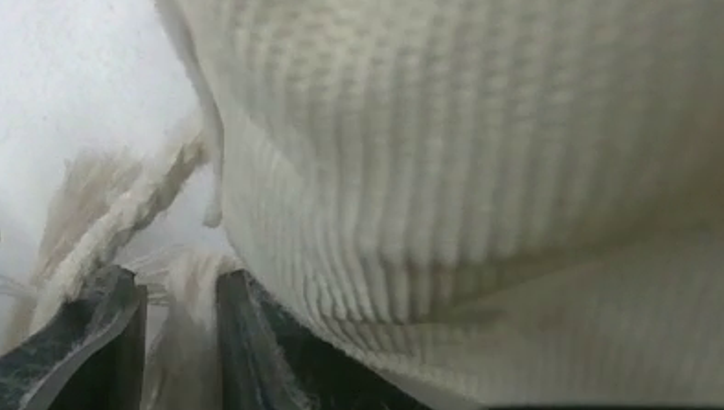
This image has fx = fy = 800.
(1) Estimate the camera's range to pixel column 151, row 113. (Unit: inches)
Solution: 7.5 inches.
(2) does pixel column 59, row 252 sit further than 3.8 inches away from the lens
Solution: Yes.
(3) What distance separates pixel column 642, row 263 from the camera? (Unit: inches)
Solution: 4.2 inches.
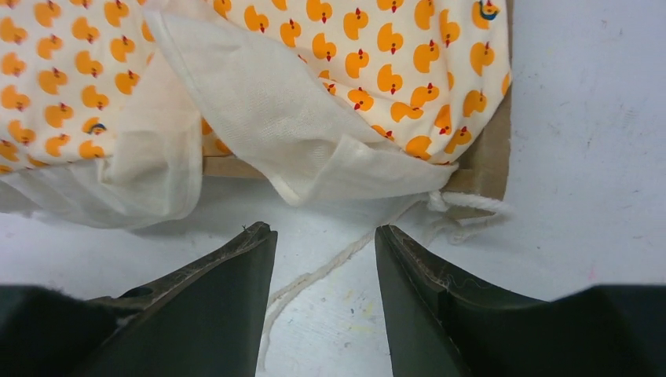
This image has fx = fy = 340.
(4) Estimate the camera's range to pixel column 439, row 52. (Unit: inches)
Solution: 6.9 inches.
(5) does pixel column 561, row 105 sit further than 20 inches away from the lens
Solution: No.
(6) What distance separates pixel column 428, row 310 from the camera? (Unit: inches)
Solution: 2.9 inches.
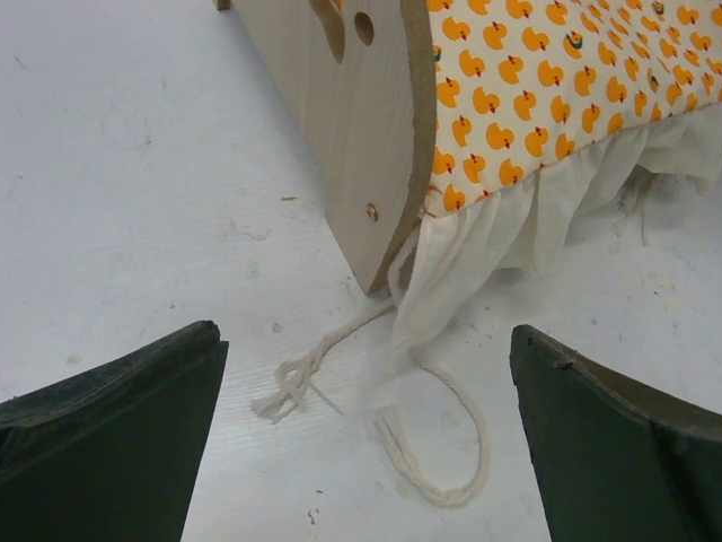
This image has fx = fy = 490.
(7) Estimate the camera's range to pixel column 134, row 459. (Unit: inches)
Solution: 3.9 inches.
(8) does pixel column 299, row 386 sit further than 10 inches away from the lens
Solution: Yes.
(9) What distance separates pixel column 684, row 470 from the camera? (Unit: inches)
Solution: 2.4 inches.
